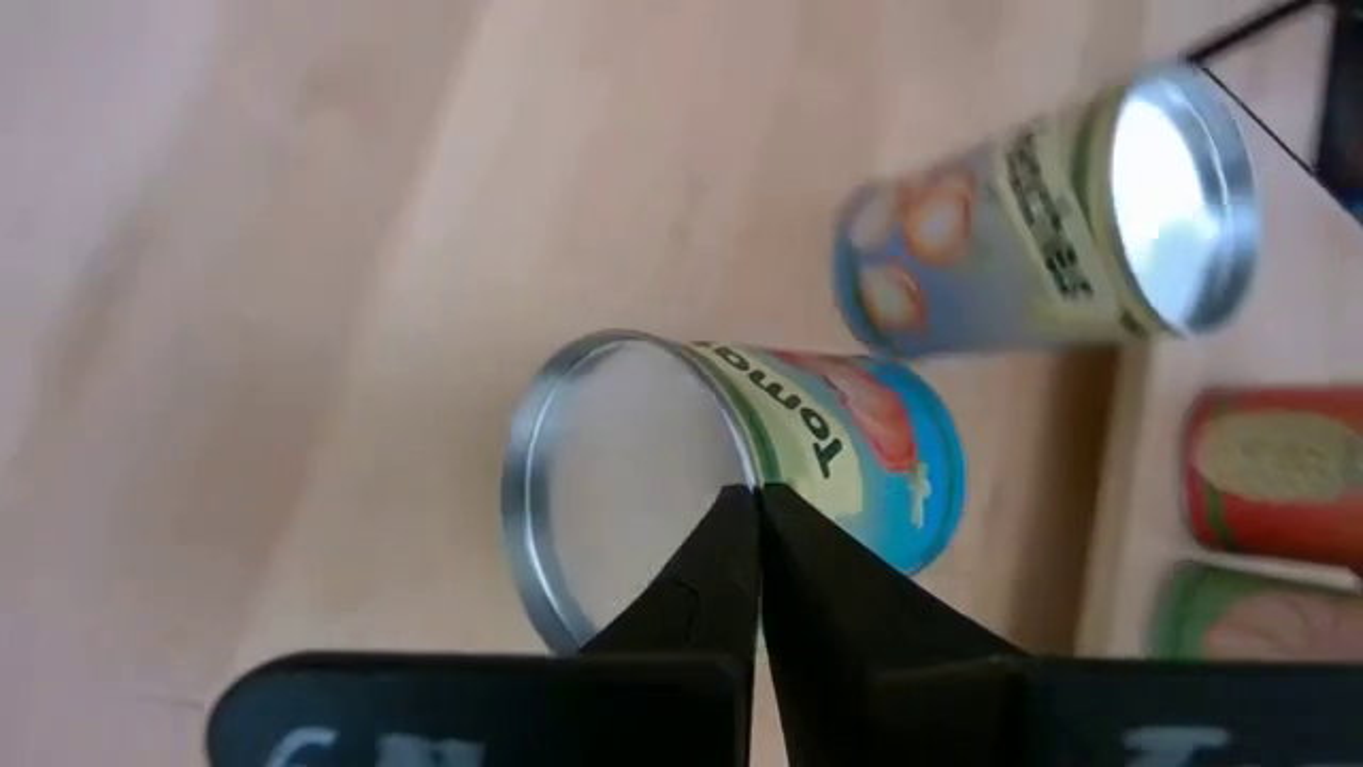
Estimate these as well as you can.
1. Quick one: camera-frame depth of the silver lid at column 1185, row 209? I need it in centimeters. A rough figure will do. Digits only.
18
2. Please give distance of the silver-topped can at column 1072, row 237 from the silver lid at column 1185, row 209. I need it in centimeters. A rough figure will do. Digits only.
4
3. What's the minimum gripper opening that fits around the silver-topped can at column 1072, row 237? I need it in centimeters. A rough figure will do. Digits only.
6
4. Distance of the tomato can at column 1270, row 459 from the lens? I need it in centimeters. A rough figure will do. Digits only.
23
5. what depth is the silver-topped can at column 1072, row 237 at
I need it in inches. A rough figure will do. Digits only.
6
